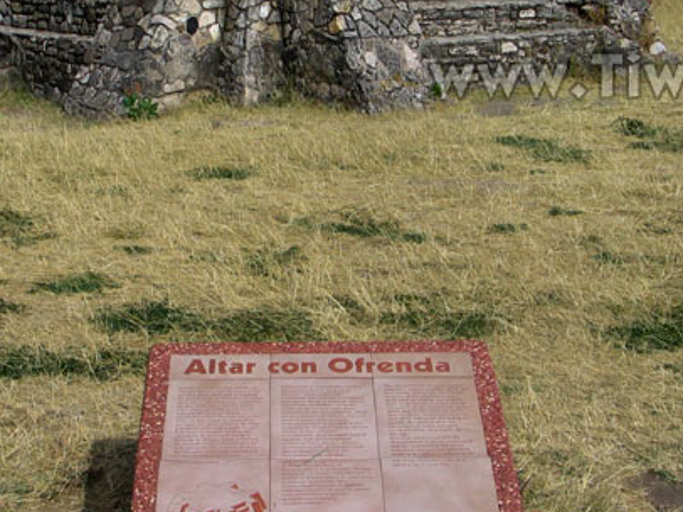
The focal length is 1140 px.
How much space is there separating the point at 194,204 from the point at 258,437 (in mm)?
3668

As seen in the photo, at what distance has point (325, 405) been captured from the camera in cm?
322

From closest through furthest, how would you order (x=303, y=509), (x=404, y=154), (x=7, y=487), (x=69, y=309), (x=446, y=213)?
(x=303, y=509) → (x=7, y=487) → (x=69, y=309) → (x=446, y=213) → (x=404, y=154)

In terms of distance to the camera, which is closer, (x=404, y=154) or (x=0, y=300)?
(x=0, y=300)

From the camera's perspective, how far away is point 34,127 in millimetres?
8923

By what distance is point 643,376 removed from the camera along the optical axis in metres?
4.54

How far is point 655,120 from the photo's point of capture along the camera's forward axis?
8.88 metres

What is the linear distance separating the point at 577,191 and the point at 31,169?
3.49 metres

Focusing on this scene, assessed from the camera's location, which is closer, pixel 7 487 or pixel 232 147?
pixel 7 487

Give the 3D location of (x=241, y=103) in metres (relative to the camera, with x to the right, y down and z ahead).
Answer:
(-0.82, -1.25, 9.29)

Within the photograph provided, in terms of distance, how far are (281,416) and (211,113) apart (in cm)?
623

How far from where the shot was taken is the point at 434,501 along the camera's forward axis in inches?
119

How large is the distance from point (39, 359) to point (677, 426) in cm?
249

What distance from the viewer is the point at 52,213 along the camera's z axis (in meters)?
6.48

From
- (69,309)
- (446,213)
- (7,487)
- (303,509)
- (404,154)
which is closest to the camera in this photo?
(303,509)

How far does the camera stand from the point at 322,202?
671cm

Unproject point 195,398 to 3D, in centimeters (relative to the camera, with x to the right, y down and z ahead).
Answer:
(-41, 40, 323)

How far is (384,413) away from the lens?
3.21m

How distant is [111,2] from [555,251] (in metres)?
5.19

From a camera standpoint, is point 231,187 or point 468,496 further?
point 231,187

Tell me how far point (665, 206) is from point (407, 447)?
3.89 meters

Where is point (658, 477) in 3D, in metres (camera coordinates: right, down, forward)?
(1.06, 0.74, 3.89)

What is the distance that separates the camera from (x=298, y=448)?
10.2 ft
